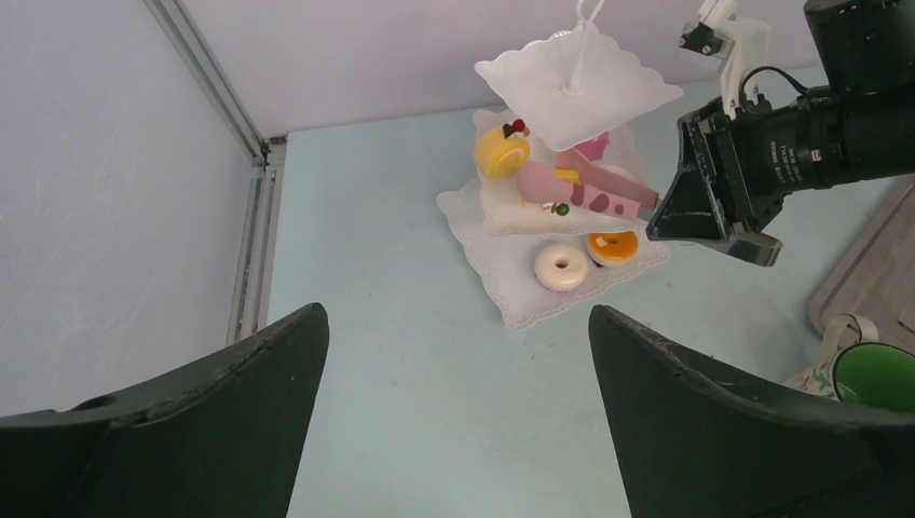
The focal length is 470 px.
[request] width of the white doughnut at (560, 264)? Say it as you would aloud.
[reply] seven centimetres
